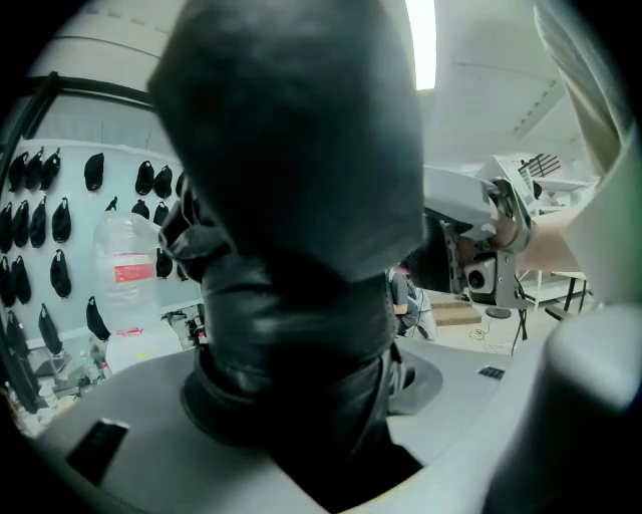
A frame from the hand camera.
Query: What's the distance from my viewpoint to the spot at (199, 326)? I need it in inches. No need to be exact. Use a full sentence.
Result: From the viewpoint of this photo, the spot at (199, 326) is 36 in away.
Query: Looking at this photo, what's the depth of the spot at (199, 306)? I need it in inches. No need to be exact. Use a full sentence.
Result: The spot at (199, 306) lies at roughly 40 in from the camera.
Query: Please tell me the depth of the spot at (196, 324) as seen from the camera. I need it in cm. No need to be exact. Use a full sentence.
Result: Seen from the camera, the spot at (196, 324) lies at a depth of 99 cm.
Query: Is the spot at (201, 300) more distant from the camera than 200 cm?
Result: No.
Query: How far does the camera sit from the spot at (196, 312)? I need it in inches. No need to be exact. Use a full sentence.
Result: Looking through the camera, the spot at (196, 312) is about 40 in away.
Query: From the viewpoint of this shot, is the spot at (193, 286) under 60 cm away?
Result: No.
